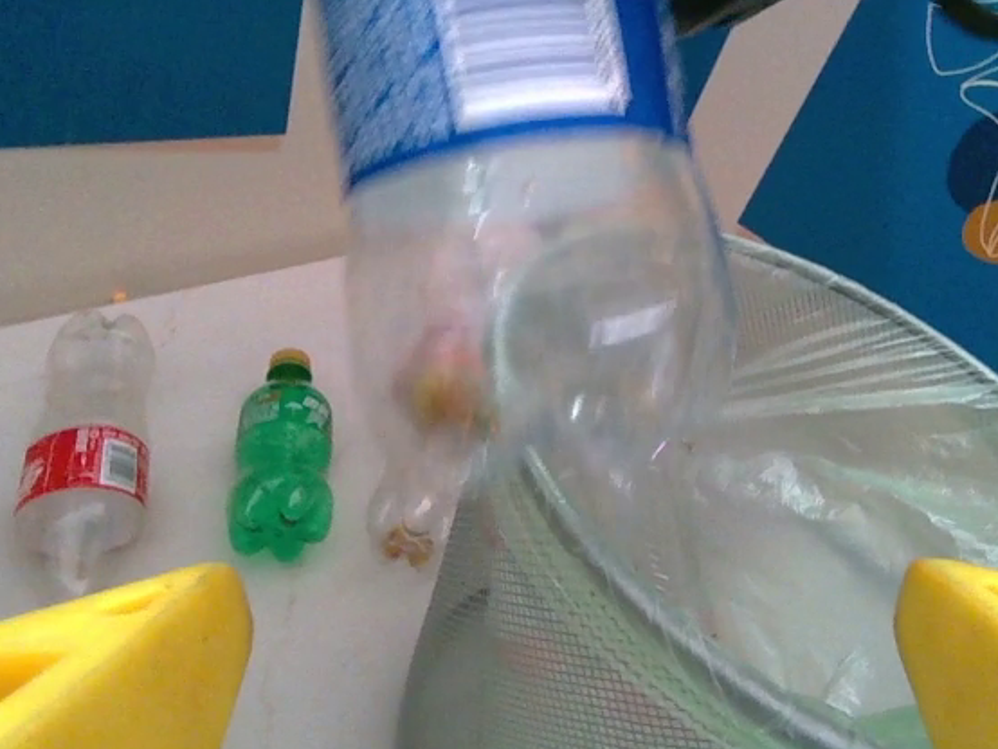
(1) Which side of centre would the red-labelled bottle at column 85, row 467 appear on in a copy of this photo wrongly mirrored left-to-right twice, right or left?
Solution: Left.
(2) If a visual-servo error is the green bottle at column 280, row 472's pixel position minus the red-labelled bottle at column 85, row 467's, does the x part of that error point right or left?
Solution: Right.
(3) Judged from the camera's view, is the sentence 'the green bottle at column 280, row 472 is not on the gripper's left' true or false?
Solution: False.
